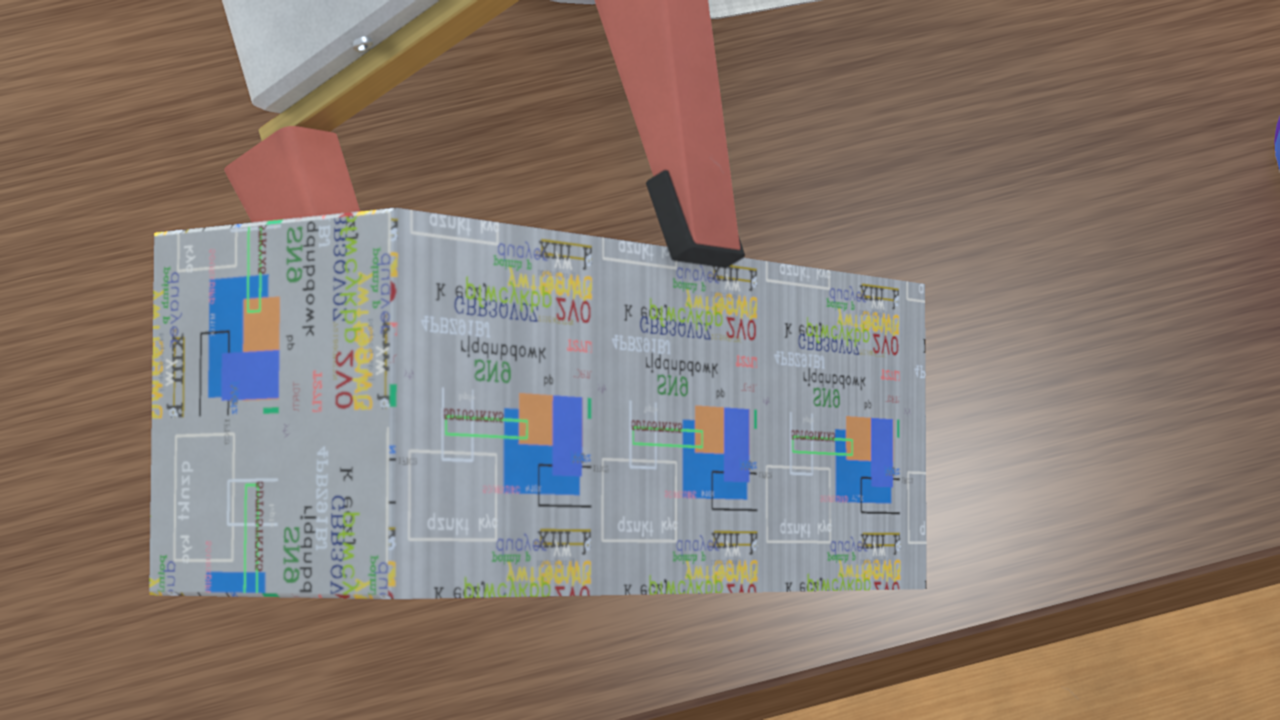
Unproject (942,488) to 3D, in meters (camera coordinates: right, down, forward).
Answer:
(0.100, 0.042, 0.909)

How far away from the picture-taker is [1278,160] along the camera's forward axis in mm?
964

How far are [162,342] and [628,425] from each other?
0.326 feet

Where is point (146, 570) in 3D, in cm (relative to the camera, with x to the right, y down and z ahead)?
(-16.1, 6.8, 89.8)

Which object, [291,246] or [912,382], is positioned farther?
[912,382]

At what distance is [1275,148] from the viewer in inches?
38.10

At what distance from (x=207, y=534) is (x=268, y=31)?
6.43 inches

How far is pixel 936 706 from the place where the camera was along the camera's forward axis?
5.479 ft

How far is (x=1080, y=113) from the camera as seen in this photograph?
98.3 cm

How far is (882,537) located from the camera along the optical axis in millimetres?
664

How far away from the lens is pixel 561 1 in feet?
3.30

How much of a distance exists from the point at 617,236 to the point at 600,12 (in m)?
0.34

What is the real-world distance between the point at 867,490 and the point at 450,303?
15.3 cm

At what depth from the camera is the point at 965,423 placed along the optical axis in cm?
92.1

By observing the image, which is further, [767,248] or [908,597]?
[767,248]

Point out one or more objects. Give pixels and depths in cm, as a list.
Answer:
- box (524, 416): 56.1 cm

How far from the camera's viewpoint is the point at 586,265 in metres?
0.58

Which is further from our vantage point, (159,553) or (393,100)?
(393,100)
